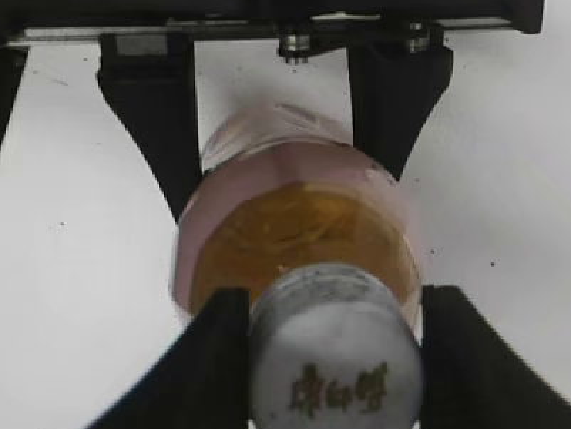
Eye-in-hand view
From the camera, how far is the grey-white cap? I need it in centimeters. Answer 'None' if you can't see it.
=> 10.7 cm
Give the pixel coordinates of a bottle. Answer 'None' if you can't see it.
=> (x=298, y=230)
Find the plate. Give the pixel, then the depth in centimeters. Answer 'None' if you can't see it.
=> None
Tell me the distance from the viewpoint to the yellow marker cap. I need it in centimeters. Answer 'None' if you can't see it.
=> None
